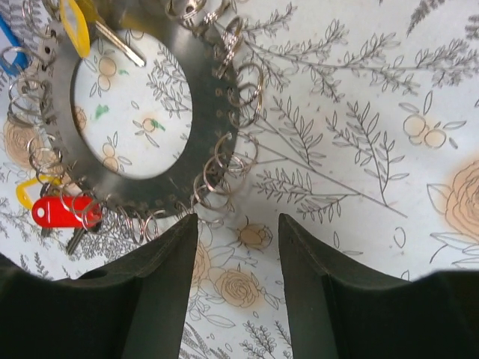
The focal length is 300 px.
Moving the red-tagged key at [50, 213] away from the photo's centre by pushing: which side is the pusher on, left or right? right
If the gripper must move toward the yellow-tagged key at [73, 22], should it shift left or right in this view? left
